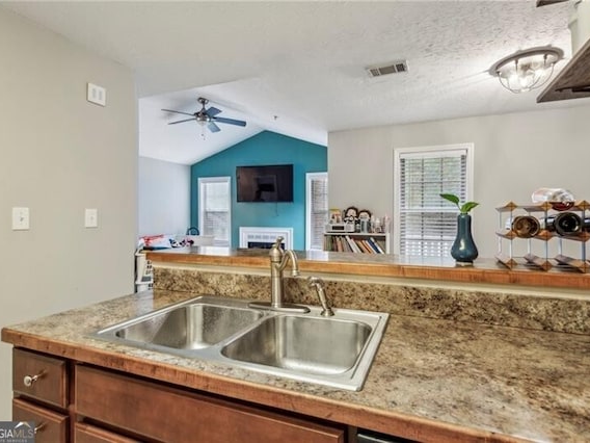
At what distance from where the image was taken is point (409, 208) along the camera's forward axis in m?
4.18

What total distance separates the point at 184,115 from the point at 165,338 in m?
4.79

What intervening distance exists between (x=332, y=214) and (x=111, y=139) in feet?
9.05

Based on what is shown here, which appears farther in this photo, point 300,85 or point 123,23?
point 300,85

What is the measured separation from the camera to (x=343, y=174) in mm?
4530

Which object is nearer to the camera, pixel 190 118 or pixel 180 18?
pixel 180 18

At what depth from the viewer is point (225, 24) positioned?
1898mm

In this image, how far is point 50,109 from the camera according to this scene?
1989 mm

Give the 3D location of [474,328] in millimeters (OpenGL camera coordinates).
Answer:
(557, -331, -1037)

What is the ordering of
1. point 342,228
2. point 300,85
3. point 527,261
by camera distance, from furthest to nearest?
point 342,228, point 300,85, point 527,261

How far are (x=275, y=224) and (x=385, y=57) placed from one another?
189 inches

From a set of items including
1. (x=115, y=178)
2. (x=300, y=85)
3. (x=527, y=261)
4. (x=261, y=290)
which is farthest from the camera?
(x=300, y=85)

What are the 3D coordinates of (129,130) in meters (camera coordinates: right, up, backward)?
(-1.24, 0.68, -2.55)

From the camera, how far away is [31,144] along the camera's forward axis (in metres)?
1.90

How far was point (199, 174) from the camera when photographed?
25.1 ft

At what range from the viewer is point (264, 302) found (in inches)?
52.9

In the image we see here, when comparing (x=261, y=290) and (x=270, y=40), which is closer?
(x=261, y=290)

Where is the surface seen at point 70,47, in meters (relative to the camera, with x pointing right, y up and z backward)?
(-1.37, 1.06, -2.09)

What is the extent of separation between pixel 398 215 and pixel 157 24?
3265mm

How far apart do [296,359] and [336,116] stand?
324cm

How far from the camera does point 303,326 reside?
1179mm

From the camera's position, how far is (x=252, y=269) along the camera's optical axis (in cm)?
142

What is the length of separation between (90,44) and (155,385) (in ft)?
7.22
